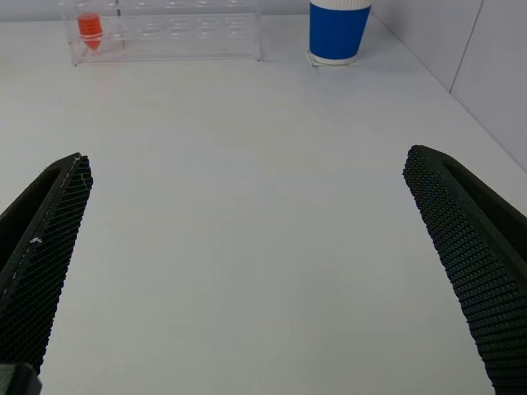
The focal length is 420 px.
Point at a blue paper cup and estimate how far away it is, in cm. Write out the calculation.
Position in the image: (339, 5)
Endpoints: (310, 18), (367, 18)
Apparent size = 367 − 310 = 57 px
Real size ≈ 6.3 cm
Distance = focal length × real size ÷ apparent size = 420 × 6.3 ÷ 57 = 46.4 cm
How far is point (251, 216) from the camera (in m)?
0.308
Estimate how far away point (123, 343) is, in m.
0.231
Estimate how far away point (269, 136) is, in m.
0.390
